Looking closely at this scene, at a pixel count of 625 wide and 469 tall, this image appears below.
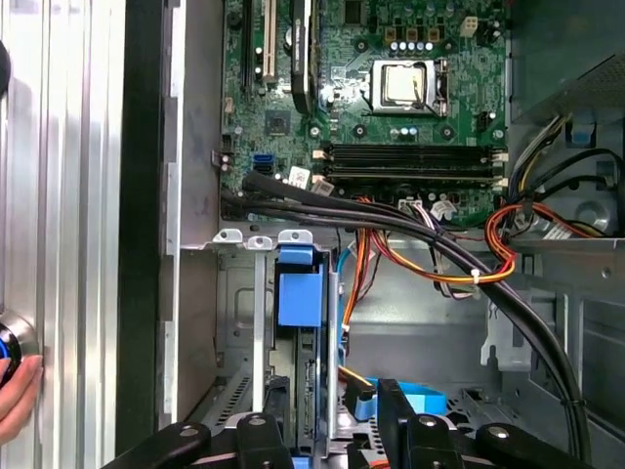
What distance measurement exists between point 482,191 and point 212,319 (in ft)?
0.841

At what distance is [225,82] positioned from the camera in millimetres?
337

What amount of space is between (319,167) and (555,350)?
210 millimetres

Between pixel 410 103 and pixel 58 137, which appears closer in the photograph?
pixel 410 103

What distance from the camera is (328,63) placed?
33.6 centimetres

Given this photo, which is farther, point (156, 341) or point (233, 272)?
point (233, 272)

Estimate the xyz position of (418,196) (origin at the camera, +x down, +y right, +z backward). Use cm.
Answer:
(-3.4, 8.5, -31.3)

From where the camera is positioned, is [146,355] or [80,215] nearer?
[146,355]

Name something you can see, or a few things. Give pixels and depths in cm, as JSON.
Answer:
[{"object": "motherboard", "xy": [391, 108], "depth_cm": 32.8}, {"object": "disk", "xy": [298, 294], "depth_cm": 19.2}, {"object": "drive cage", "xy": [235, 323], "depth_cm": 34.5}]

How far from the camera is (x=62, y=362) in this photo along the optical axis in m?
0.357

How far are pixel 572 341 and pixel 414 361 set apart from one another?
0.137 meters

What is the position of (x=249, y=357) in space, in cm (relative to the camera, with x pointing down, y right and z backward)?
(10.5, -5.7, -34.5)

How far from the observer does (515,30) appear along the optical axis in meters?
0.333

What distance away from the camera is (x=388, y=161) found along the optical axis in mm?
321

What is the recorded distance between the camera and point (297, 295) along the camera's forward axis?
192mm

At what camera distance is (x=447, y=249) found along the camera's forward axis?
0.266m

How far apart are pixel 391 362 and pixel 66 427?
30.7 cm

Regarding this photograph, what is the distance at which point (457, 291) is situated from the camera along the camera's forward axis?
30.4 centimetres
